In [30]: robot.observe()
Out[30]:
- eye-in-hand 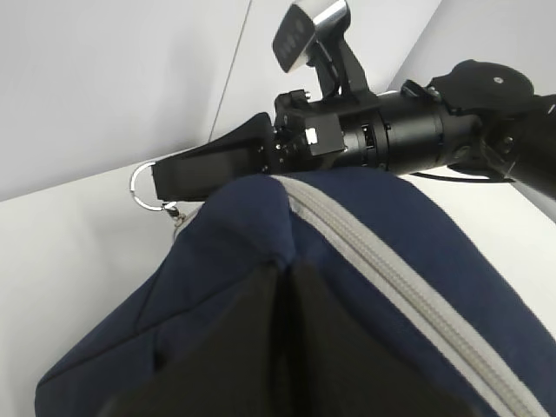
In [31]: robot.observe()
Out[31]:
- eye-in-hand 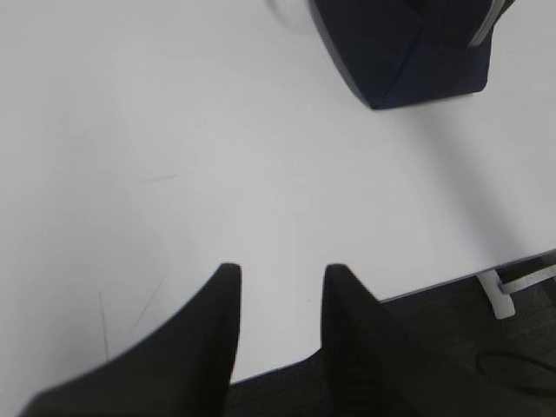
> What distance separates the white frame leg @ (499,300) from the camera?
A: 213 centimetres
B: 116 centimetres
B
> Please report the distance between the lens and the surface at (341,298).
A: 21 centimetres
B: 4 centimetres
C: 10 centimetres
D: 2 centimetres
C
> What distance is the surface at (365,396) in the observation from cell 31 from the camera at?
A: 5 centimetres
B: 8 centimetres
B
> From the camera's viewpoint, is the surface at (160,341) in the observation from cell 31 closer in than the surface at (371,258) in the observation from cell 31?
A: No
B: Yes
B
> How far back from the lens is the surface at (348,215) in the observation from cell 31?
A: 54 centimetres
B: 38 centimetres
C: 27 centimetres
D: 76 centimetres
B
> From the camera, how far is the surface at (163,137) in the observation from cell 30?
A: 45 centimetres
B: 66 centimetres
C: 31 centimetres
A
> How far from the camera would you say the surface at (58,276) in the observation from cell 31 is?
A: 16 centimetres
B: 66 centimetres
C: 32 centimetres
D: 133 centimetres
C
